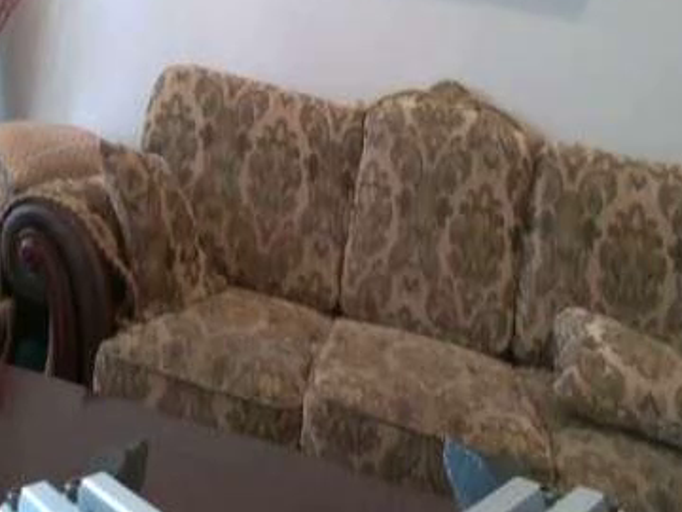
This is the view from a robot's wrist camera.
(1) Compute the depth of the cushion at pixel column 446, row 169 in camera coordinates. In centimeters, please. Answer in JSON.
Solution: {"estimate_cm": 195}
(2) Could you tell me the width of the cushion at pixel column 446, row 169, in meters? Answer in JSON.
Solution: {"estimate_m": 0.52}
